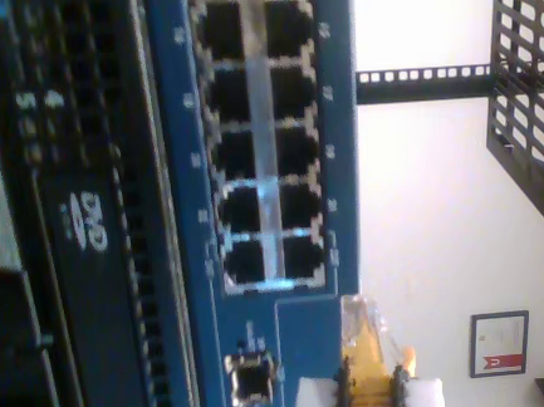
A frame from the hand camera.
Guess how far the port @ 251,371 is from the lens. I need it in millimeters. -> 200 millimeters
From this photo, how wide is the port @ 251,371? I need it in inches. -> 0.5 inches
